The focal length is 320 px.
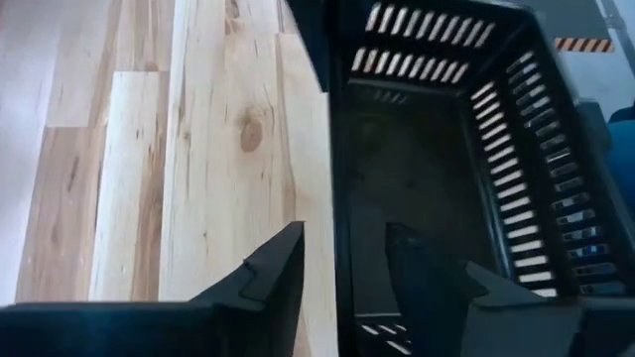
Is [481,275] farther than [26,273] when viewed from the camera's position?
No

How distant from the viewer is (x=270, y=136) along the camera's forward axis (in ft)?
0.881

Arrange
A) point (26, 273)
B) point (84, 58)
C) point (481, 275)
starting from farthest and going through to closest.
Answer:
point (84, 58), point (26, 273), point (481, 275)

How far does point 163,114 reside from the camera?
0.855 ft

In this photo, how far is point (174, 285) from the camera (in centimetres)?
22.6

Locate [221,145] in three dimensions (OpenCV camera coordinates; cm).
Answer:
(-8.0, -3.0, 26.0)

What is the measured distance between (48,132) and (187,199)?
0.119 m

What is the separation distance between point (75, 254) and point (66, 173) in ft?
0.202

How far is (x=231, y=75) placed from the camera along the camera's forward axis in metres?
0.280

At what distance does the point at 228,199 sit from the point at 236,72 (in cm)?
11.4

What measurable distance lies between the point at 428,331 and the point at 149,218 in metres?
0.221

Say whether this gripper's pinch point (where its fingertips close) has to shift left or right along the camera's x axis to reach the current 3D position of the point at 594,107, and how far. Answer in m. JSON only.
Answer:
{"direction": "right", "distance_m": 0.212}

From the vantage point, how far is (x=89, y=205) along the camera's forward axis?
23.2 cm

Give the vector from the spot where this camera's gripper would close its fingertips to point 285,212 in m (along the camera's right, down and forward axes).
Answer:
(-0.037, 0.005, 0.142)

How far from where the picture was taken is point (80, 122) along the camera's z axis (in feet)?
0.816

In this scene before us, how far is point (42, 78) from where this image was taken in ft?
0.835

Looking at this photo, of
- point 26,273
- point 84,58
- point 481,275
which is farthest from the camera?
point 84,58

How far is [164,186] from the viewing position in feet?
0.801

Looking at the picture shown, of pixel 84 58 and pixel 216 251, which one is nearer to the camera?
pixel 216 251

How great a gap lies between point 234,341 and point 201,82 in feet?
0.895

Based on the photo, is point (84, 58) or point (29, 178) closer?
point (29, 178)

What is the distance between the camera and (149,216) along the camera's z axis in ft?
0.776

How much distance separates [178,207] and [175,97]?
94 millimetres

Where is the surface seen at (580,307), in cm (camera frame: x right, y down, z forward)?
(3.1, 1.5, 3.8)

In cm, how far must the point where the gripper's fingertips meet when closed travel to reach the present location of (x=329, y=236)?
14.5

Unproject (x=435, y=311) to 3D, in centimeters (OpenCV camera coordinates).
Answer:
(2.6, 3.0, 7.2)

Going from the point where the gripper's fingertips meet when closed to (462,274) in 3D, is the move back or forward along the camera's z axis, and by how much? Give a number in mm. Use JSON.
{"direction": "back", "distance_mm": 40}
